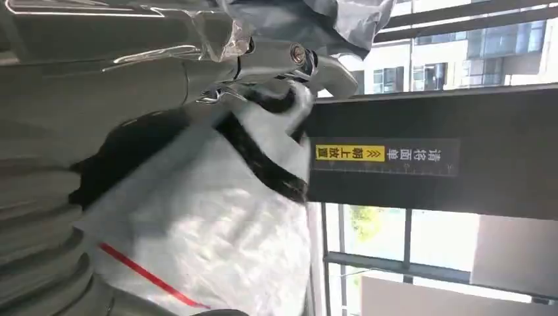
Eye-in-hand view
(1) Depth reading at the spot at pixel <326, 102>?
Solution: 15 in
